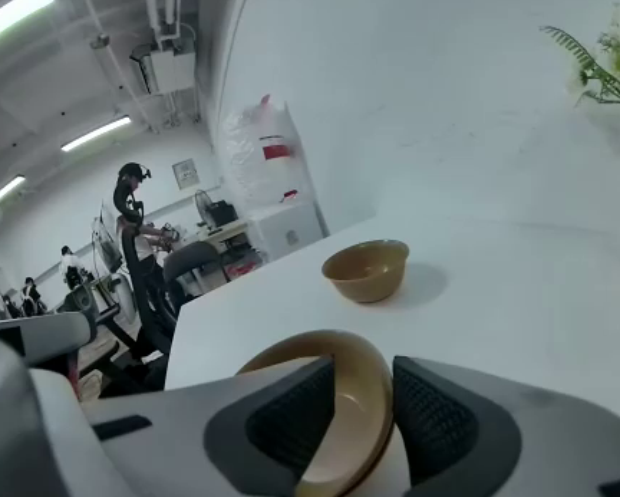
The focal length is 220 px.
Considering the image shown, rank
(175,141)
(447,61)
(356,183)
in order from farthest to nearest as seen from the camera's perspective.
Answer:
(175,141) > (356,183) > (447,61)

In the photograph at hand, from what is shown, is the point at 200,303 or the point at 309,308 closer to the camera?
the point at 309,308

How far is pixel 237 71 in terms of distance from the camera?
144.9 cm

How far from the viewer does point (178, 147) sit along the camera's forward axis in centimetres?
428.0

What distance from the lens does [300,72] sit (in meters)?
0.74

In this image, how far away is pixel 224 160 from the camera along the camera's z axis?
3.59 metres

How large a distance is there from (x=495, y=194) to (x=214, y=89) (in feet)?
10.99

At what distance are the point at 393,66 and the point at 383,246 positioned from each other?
445mm

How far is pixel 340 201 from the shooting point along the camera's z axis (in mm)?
849

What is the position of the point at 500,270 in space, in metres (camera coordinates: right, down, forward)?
(0.239, 0.028, 0.208)

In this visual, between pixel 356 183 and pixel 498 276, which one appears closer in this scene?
pixel 498 276

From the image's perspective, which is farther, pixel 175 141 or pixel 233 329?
pixel 175 141

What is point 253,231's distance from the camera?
3.595ft

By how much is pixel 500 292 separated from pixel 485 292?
0.02m

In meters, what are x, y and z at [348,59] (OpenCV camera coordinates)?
(0.081, -0.549, 0.509)

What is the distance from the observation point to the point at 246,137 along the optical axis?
93.9cm

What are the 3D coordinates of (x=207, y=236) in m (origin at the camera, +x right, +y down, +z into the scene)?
(-1.080, -0.128, 2.265)

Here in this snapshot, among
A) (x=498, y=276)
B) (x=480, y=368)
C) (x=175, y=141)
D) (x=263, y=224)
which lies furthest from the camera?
(x=175, y=141)

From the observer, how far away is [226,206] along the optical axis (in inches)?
179.64

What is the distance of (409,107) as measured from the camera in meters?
0.41

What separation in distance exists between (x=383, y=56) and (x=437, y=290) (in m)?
0.55

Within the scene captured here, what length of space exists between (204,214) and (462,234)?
469.7cm

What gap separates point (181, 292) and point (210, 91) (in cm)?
296.9
